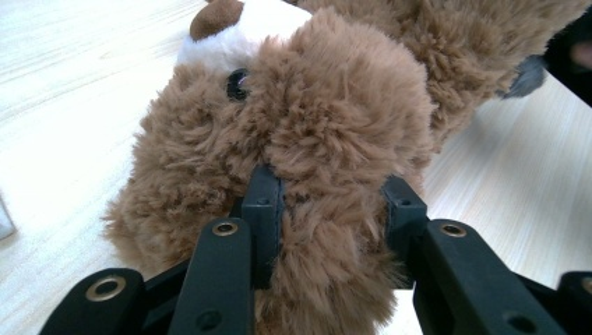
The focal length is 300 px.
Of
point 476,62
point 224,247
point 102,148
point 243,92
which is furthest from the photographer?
point 102,148

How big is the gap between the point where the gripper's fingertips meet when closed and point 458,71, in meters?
0.084

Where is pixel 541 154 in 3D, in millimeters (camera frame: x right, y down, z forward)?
(246, -14, 301)

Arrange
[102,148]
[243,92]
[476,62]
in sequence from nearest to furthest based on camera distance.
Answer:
1. [243,92]
2. [476,62]
3. [102,148]

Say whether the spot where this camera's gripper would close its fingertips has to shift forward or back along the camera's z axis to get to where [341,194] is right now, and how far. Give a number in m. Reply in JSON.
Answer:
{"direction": "back", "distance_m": 0.027}

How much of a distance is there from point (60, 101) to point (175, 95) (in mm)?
110

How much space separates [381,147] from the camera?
0.090 meters

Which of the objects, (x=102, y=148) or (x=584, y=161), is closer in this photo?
(x=102, y=148)

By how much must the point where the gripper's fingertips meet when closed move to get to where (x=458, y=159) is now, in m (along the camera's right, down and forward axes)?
(0.128, -0.014, 0.142)

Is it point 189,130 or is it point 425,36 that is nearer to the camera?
point 189,130

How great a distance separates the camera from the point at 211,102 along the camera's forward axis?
3.99 inches

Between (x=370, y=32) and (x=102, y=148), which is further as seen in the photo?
(x=102, y=148)

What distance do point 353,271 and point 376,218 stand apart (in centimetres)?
1.6

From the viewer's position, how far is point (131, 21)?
211 mm

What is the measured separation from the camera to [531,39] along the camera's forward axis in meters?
0.139

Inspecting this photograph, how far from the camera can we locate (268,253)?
8.0cm

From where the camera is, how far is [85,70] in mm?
183

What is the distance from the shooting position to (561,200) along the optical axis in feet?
0.915

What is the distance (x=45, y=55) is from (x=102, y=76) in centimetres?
3.3

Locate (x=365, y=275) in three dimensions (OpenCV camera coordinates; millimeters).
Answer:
(18, 29, 80)

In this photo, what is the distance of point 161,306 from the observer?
0.212 feet

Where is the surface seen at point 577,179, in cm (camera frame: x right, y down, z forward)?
(28.3, 1.2, 30.2)

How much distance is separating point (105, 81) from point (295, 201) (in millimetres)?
164

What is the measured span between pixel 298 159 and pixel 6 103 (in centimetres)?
17.3

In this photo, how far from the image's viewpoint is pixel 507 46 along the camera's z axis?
0.464ft

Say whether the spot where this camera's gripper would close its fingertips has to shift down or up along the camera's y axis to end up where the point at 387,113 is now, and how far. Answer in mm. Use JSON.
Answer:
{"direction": "up", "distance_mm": 23}

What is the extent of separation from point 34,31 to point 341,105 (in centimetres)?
20.9
